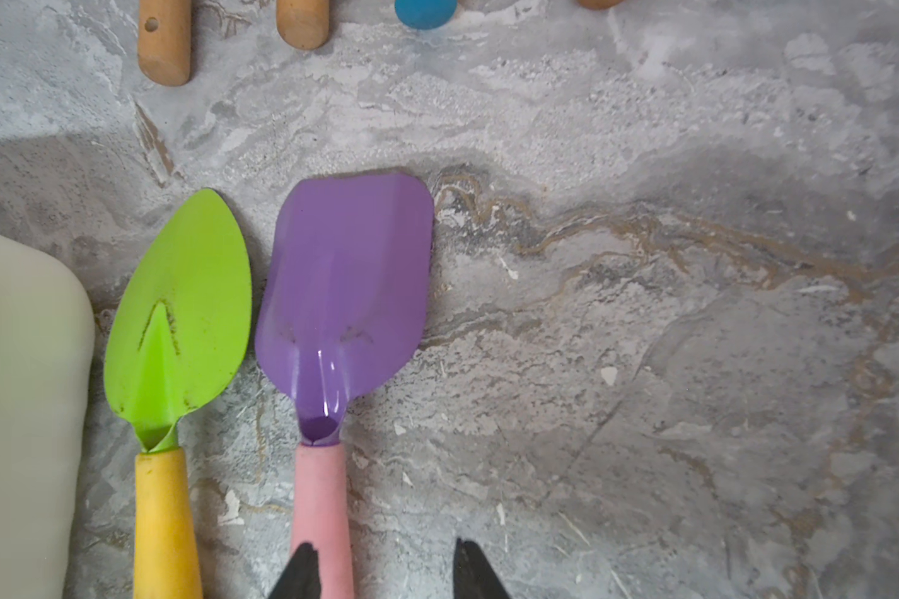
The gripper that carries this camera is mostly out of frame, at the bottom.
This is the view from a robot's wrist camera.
The straight-line distance between the gripper tips and the yellow-handled green shovel seen at (181,326) is 12.0 centimeters.
The planar move that aligns the end effector with the purple shovel seen at (345,295) is 1.7 centimeters left and 3.0 centimeters up.
The forward distance from the fingertips along the gripper's axis to the purple shovel seen at (345,295) is 7.7 centimeters.
